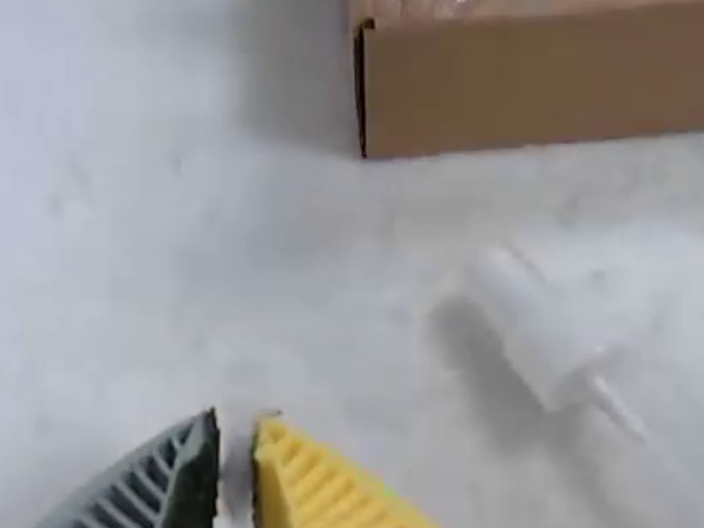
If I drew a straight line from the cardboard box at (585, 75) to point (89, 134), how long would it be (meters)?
0.167 meters
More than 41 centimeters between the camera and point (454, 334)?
no
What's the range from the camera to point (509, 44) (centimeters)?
23.3 centimeters
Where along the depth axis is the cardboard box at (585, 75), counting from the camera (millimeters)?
245 millimeters
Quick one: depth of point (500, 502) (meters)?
0.194 meters
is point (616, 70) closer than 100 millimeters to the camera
no
